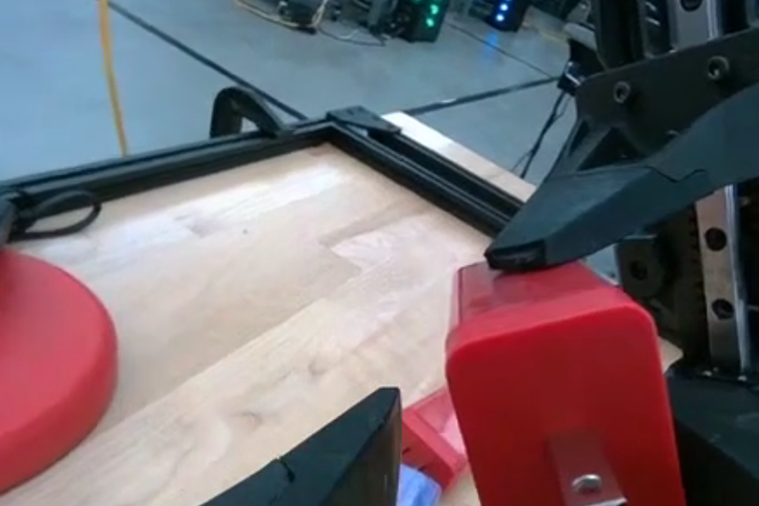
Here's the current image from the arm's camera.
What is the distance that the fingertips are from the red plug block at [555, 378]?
roughly 40mm
